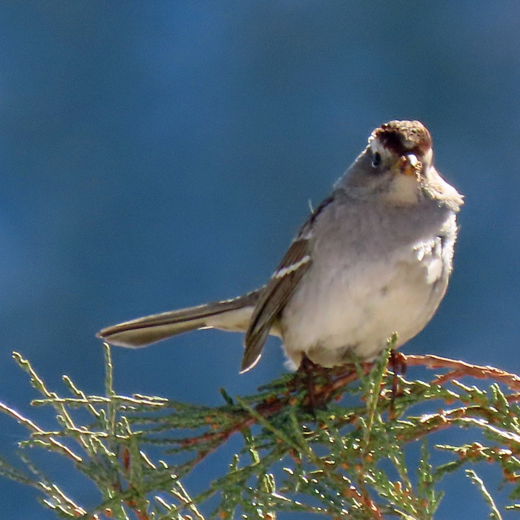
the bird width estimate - 0.050 meters
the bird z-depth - 0.386 meters
